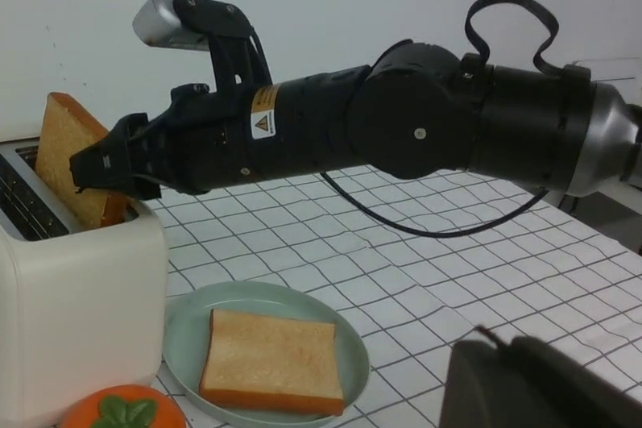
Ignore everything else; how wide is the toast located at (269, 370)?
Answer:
around 108 millimetres
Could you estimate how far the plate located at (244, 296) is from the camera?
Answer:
around 710 millimetres
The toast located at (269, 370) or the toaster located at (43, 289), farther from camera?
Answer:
the toast
